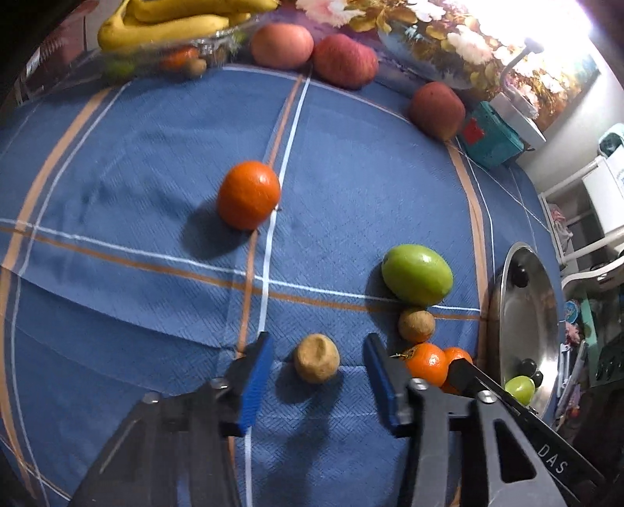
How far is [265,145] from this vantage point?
0.520 ft

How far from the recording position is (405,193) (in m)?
0.189

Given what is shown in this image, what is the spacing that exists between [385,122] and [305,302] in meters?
0.213

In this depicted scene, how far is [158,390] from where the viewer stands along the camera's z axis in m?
0.098

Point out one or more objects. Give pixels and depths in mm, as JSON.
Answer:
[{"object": "teal box", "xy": [490, 137], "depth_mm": 229}, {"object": "blue checked tablecloth", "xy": [350, 188], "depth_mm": 171}]

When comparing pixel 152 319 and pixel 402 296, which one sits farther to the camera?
pixel 402 296

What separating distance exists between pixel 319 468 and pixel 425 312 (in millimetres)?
120

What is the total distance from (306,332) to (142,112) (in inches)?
9.04

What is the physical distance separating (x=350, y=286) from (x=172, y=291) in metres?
0.107

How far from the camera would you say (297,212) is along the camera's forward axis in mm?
152

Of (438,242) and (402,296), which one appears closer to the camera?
(402,296)

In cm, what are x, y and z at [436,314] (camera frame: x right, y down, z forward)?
(9.4, 3.1, 16.7)

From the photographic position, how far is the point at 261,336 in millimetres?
112

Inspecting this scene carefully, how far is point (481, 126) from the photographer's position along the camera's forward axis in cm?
23.4

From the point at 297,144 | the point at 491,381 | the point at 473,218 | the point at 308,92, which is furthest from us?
the point at 473,218

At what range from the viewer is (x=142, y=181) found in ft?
0.400

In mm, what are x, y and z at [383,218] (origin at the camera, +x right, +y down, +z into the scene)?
(51, -42, 173)

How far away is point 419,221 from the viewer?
0.606 ft
